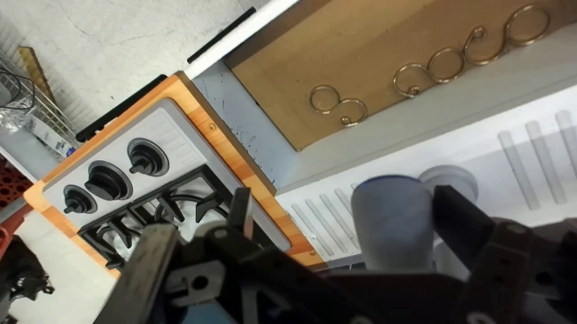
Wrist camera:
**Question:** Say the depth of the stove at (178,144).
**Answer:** 34.9 centimetres

